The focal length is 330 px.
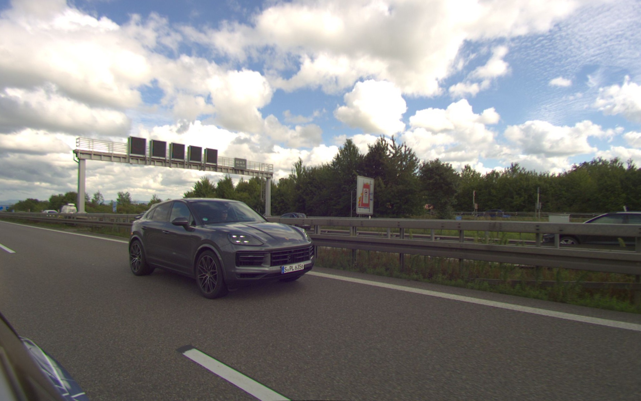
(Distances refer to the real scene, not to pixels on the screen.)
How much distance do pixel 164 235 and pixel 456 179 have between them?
2794 centimetres

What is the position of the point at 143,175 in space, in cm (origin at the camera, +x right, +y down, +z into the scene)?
(-1620, -213, 3134)

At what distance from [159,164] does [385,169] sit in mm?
24629

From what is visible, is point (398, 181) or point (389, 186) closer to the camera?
point (389, 186)

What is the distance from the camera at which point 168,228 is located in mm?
7023

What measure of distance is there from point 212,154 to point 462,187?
25702mm

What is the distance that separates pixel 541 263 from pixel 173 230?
6.95m

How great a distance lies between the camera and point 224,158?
124ft

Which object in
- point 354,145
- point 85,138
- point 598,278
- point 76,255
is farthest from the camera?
point 354,145

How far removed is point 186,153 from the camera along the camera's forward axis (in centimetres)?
3426

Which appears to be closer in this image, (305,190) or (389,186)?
(389,186)

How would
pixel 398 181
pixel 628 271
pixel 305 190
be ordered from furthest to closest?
pixel 305 190 > pixel 398 181 > pixel 628 271

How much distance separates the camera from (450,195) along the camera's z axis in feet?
104

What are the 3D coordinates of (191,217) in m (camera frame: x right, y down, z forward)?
(-3.33, 0.46, 8.94)

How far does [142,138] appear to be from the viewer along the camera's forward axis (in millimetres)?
31040

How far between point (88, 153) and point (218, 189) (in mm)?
30706

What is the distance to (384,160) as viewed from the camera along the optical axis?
36.4 meters

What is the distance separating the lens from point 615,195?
129 ft

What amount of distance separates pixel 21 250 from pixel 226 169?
26.8 metres

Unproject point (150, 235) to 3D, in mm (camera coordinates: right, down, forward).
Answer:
(-3446, 727, 6947)

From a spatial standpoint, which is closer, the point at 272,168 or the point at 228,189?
the point at 272,168

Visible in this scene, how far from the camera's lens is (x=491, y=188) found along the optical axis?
53.9m

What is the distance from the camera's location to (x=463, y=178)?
1230 inches
